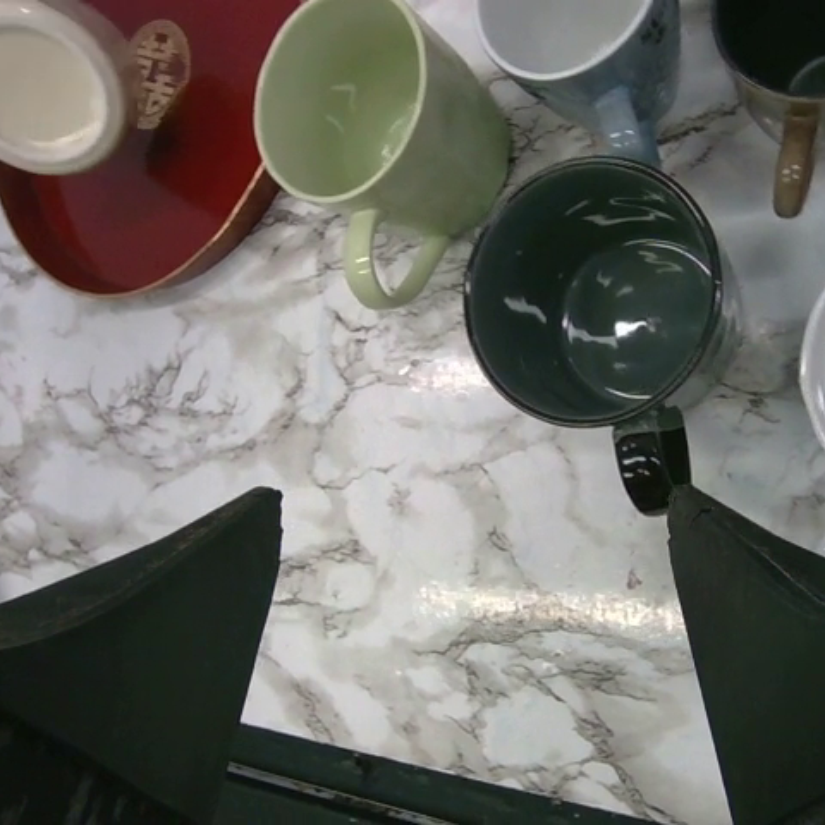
> If this photo were printed and then turned round through a full circle, which side would the task mug at (604, 299) be on, left or right?
a. left b. right
b
> If this photo were printed and then turned round through a half circle, which side would the task mug at (604, 299) be on, right or left?
a. left b. right
a
> Suppose someone pokes the cream mug at (38, 69) so it slides left in the picture; does it go toward the centre or away from the centre of the frame?
a. toward the centre b. away from the centre
b
> To set a cup at the far left of the pair in the image, next to which object should it go, the cream mug at (38, 69) or the green mug at (378, 128)?
a. the cream mug b. the green mug
a
> If the photo is rotated 90 degrees clockwise, which ends up farther right: the cream mug at (38, 69) or the task mug at (604, 299)?
a. the task mug b. the cream mug
b
